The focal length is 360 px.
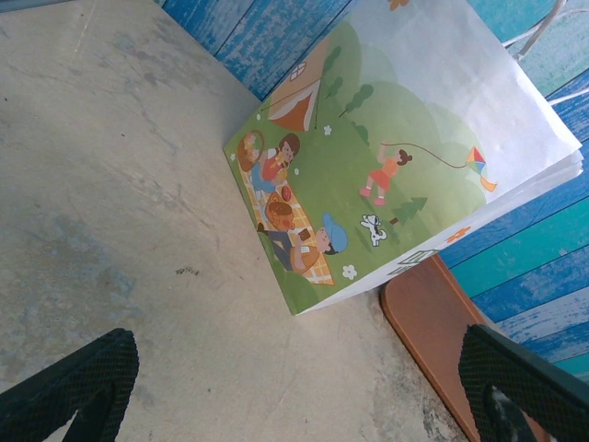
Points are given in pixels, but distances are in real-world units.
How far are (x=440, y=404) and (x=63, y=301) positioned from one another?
0.436 meters

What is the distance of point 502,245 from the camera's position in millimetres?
650

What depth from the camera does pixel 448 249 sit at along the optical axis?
67.2 cm

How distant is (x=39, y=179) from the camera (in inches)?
10.09

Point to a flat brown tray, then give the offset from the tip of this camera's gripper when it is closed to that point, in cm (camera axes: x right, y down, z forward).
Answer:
[442, 341], offset (21.6, 14.4, 43.4)

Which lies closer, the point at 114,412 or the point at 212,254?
the point at 114,412

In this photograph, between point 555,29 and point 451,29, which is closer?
point 451,29

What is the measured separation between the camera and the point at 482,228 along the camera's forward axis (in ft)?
2.089

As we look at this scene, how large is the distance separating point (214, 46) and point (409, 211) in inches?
16.24

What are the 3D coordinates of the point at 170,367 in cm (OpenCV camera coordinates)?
(-8.8, 10.2, 25.0)

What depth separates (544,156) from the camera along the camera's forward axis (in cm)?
22.5

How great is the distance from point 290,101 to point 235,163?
0.323 feet

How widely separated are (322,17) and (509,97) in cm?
34.5

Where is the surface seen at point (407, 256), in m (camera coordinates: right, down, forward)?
(0.092, 0.029, 0.299)

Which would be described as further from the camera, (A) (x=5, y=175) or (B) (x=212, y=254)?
(B) (x=212, y=254)

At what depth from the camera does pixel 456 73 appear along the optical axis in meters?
0.236

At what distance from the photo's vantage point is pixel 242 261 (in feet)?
1.148

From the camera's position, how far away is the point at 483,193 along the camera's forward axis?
0.248 metres
